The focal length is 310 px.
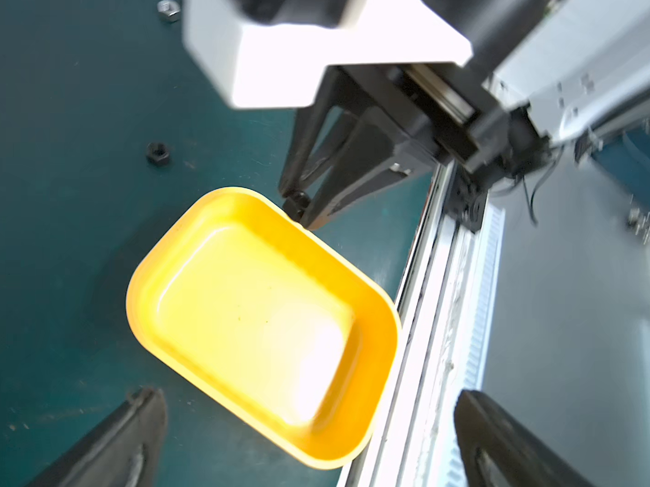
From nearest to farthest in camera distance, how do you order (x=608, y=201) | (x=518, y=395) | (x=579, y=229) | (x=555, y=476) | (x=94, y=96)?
(x=555, y=476) < (x=94, y=96) < (x=518, y=395) < (x=579, y=229) < (x=608, y=201)

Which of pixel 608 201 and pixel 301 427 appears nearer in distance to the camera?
pixel 301 427

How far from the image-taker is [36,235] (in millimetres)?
277

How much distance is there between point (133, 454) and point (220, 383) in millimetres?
237

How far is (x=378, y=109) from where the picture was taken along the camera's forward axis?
0.132 meters

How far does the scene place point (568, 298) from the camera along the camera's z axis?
536 millimetres

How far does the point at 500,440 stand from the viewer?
80mm

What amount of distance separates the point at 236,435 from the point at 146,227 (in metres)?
0.215

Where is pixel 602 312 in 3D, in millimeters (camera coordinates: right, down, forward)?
(475, 110, 559)

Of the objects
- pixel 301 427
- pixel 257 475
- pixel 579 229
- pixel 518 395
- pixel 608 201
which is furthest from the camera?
pixel 608 201

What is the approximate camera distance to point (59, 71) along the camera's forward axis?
0.329m

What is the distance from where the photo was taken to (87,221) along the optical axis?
0.297 meters

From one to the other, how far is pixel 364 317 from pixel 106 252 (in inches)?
10.95

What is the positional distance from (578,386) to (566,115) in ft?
1.192

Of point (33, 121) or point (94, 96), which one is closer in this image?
point (33, 121)

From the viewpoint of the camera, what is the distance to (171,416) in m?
0.278

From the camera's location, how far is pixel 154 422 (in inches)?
3.47

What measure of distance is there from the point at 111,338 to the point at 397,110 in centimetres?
30.2

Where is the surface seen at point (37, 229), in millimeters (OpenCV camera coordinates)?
(-272, -13, 278)

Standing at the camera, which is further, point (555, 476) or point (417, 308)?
point (417, 308)

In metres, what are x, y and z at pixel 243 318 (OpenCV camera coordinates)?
(-0.087, 0.073, 0.326)

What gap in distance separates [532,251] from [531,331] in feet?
0.436

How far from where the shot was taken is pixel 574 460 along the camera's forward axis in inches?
17.09
